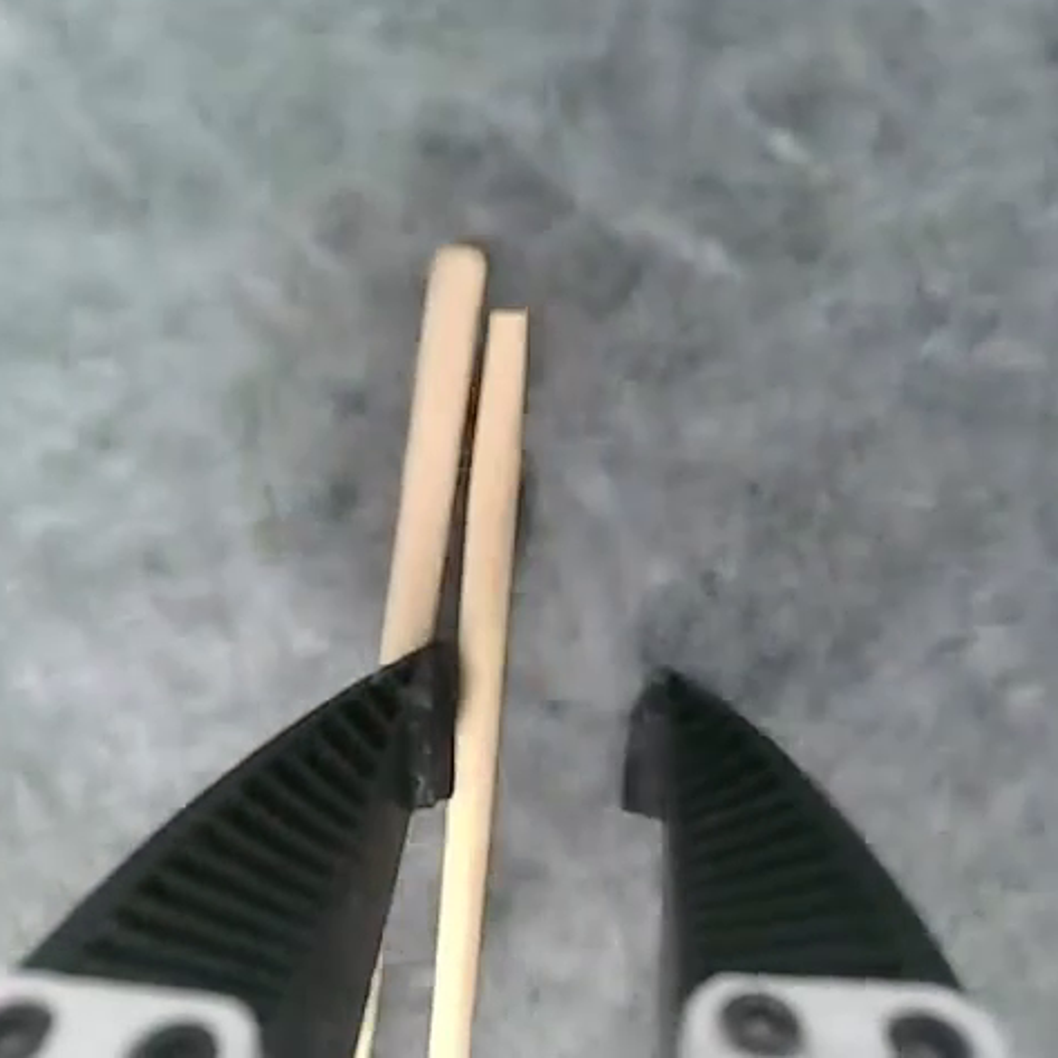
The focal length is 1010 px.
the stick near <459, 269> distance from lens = 10.4 cm
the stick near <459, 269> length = 4.8 cm
